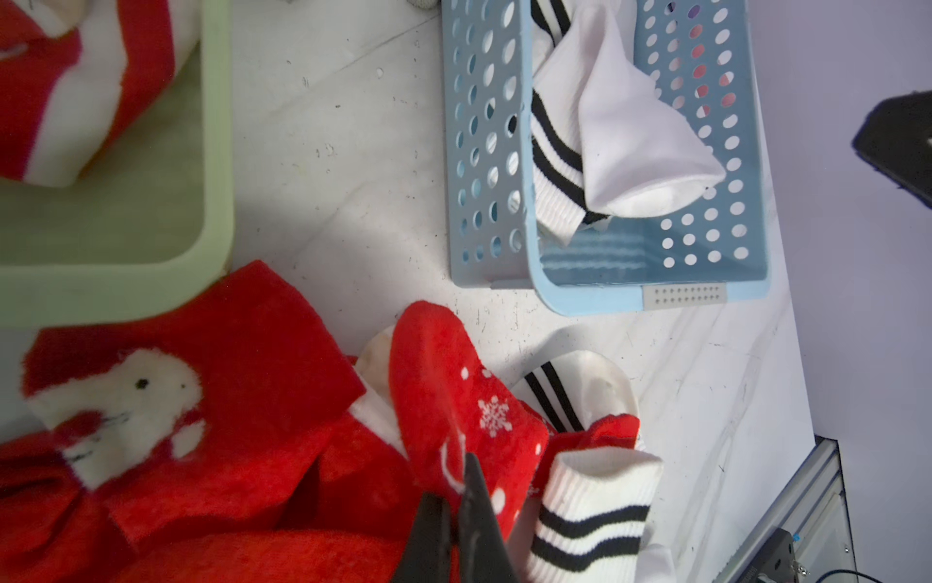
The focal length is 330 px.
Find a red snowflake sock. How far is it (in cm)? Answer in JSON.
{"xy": [444, 432], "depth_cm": 8.4}
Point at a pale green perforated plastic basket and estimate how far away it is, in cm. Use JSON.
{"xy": [127, 231], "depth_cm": 12.7}
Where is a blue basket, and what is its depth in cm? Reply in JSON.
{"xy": [687, 258], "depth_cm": 25.8}
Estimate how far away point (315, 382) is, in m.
0.13
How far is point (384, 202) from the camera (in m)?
0.18
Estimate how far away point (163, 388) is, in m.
0.11
